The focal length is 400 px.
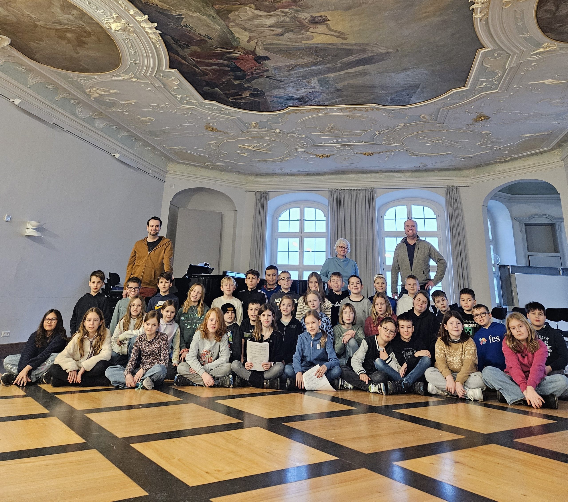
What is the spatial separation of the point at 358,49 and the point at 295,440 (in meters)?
5.25

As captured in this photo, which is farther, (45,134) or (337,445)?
(45,134)

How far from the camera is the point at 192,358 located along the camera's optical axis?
3.97m

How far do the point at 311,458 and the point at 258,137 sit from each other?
746cm

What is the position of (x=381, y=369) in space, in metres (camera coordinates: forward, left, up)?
(3.93, -0.96, -1.16)

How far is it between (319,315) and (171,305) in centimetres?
159

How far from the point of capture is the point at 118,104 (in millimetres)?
7172

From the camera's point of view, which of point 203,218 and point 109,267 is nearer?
point 109,267

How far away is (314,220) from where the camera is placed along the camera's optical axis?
11.1 meters

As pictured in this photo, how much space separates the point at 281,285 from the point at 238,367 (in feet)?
5.93

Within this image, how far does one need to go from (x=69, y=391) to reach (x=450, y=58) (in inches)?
243

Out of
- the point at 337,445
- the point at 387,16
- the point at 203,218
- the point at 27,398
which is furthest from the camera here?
the point at 203,218

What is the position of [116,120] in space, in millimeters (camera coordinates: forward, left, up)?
(7734, 3233, 2522)

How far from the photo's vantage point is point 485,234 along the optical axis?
9375 millimetres

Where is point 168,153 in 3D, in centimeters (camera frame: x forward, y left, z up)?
(934, 268, 228)

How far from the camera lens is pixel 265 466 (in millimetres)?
1663

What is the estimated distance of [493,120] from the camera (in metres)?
7.34

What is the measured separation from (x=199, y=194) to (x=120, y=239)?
2828mm

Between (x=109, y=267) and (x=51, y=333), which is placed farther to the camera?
(x=109, y=267)

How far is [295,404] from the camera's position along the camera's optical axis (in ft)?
10.2

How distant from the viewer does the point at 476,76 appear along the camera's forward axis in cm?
602

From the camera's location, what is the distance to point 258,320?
14.0ft

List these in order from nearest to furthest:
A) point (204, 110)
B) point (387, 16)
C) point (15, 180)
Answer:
point (387, 16), point (15, 180), point (204, 110)
